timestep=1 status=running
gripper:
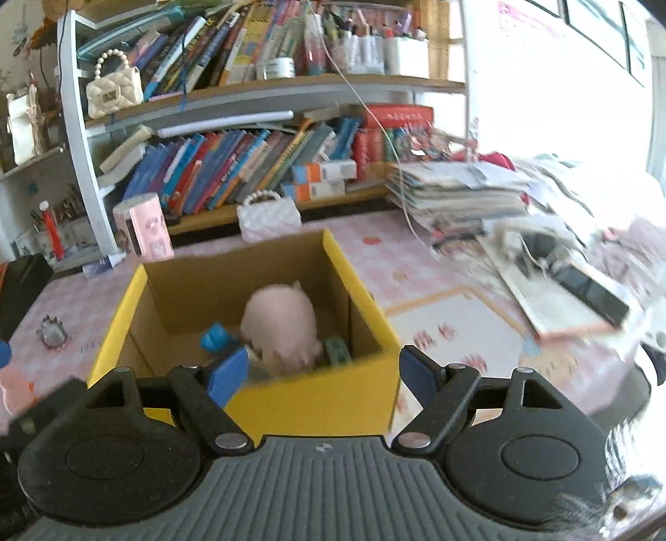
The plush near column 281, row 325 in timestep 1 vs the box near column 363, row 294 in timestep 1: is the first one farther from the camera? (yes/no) Yes
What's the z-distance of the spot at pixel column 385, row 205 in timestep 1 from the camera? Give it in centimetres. 77.7
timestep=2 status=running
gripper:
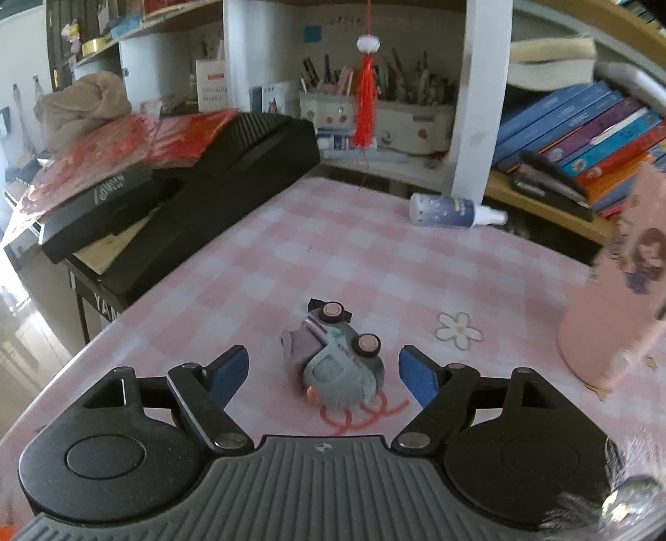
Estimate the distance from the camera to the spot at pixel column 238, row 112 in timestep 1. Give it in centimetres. 68.4
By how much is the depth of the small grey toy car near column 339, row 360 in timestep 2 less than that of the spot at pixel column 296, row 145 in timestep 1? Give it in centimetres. 54.7
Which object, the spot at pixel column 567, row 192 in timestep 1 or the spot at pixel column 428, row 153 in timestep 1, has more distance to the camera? spot at pixel column 567, row 192 in timestep 1
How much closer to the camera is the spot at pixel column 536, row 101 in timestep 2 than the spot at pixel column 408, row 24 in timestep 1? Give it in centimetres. 24.5
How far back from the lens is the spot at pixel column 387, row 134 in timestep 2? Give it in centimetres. 49.1
